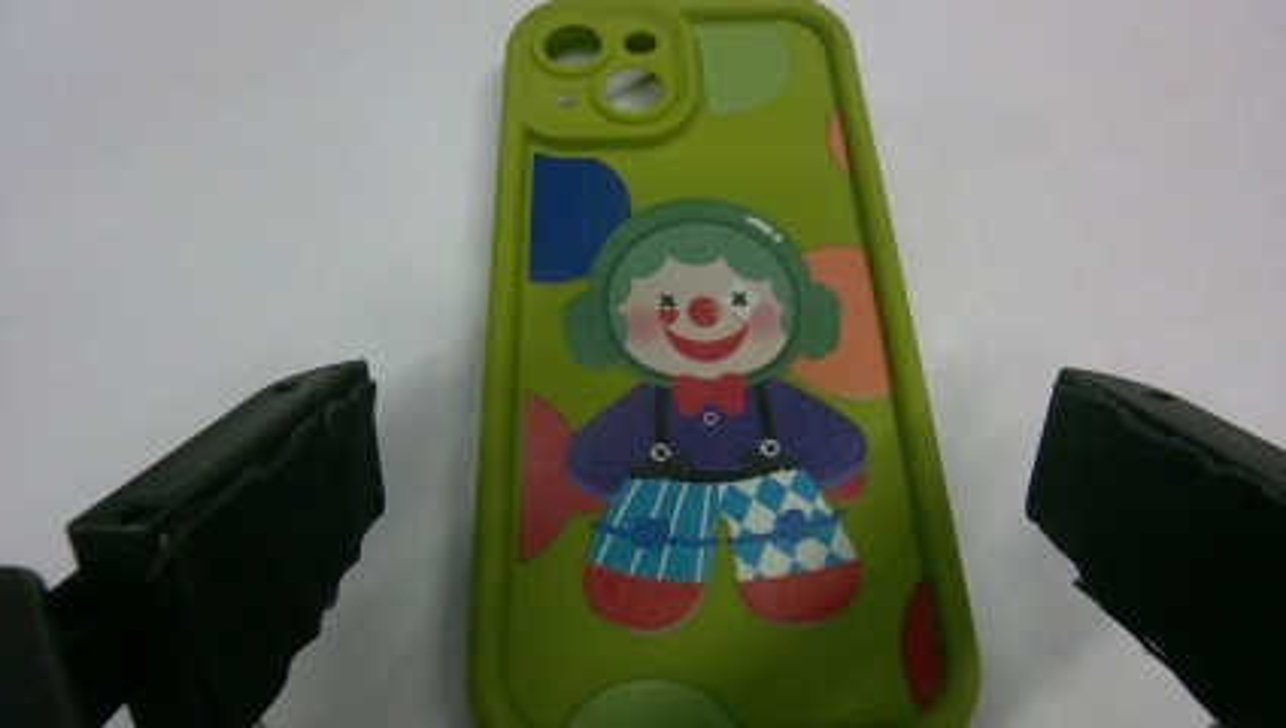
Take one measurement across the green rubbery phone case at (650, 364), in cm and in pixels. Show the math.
True size ≈ 7.4 cm
Opposite edges: (486, 364), (917, 364)
Apparent size = 917 - 486 = 431 px
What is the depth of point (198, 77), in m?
0.155
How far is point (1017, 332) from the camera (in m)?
0.129
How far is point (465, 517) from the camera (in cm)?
11.6
